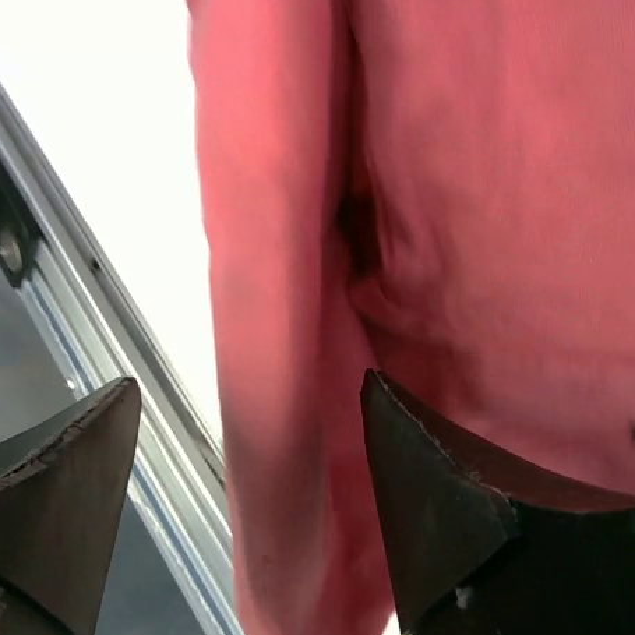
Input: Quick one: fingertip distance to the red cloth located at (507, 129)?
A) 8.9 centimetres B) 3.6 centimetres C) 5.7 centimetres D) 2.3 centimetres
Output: A) 8.9 centimetres
